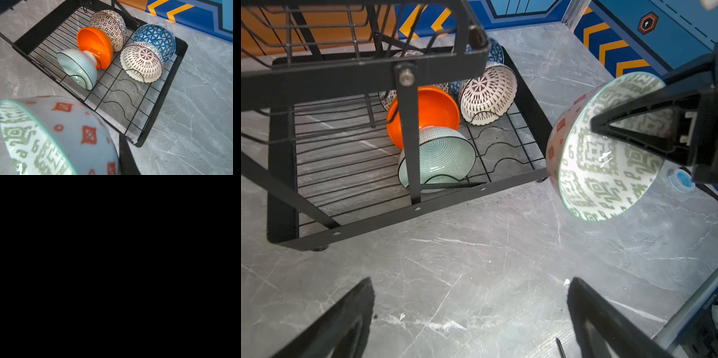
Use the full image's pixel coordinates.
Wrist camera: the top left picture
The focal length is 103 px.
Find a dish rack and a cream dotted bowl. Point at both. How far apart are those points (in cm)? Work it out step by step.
Dish rack: at (180, 55), depth: about 30.0 cm
Cream dotted bowl: at (108, 25), depth: about 26.3 cm
Offset in the image plane: about 21.7 cm
Depth offset = 30.0 - 26.3 = 3.7 cm
Distance = sqrt(offset in the image plane^2 + depth offset^2) = sqrt(21.7^2 + 3.7^2) = 22.0 cm
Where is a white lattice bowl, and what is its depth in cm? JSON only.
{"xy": [141, 61], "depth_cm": 30.4}
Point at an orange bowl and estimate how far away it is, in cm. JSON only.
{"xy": [96, 46], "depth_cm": 30.5}
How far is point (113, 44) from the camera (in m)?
0.278
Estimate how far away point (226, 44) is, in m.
0.365
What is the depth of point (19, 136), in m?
0.101
